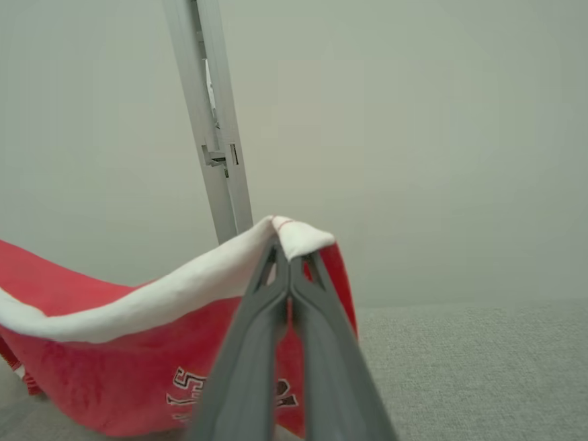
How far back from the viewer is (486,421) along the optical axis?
8.76 inches

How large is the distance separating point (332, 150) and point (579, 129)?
1.226ft

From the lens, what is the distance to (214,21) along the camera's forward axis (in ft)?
1.60

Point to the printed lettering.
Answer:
[186, 383]

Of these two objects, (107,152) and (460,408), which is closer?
(460,408)

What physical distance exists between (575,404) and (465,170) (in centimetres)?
38.5

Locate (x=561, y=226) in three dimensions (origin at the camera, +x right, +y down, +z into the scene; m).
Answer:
(0.451, 0.010, 0.568)

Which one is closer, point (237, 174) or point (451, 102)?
point (451, 102)

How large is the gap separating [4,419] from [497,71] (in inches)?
27.17

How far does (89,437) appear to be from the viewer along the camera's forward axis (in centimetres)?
22.7

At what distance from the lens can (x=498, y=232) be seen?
1.905 feet

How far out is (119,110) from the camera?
21.84 inches

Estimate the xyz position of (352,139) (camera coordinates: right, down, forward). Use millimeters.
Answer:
(94, -130, 536)

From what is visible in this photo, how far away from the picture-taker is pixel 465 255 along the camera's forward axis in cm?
60.0

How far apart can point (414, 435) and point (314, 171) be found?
1.353ft

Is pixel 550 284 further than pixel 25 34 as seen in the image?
Yes

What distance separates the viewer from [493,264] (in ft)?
1.98

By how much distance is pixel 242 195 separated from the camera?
0.59 m
